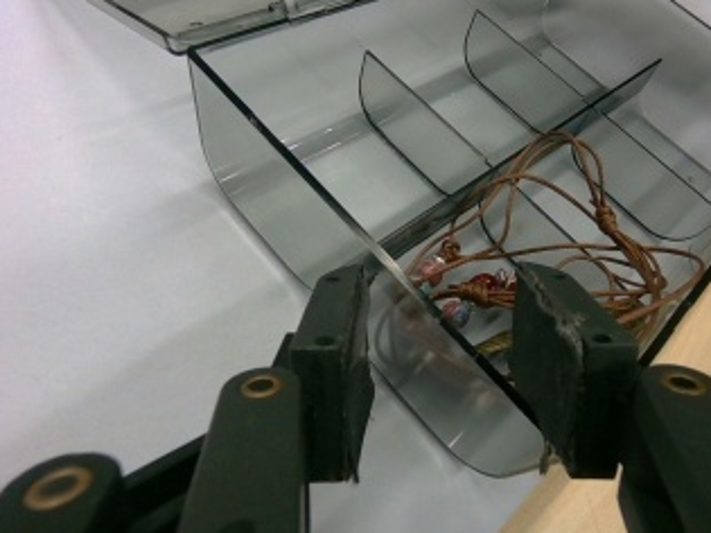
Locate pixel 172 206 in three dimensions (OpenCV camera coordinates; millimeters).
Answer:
(-53, -18, 150)

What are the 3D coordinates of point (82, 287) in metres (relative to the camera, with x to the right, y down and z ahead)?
(-0.070, 0.006, 0.132)

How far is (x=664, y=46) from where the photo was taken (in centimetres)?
19.2

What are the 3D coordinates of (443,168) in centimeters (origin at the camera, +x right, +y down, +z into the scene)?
(3.0, -3.3, 16.2)

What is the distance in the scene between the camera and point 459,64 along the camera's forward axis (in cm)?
20.4

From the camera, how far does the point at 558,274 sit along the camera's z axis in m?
0.082

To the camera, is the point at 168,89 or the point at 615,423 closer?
the point at 615,423

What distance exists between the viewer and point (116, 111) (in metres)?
0.164

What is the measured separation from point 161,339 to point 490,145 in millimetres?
135

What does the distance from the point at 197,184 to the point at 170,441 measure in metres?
0.076

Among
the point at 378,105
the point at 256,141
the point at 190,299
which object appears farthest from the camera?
the point at 378,105

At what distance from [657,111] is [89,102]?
8.82 inches

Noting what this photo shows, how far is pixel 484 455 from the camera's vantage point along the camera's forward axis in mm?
109

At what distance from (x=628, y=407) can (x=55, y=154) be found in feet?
0.530

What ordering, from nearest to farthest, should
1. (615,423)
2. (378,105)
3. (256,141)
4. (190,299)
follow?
(615,423), (256,141), (190,299), (378,105)

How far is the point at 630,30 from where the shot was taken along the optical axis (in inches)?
7.85

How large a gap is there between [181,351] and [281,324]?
0.026 m

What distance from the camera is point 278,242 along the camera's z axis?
0.454ft

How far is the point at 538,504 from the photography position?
14.2 centimetres

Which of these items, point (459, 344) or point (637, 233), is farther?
point (637, 233)

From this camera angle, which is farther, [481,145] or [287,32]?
[481,145]

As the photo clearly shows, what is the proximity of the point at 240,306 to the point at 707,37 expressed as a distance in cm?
20.1

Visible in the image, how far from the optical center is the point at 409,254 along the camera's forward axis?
14.4 centimetres
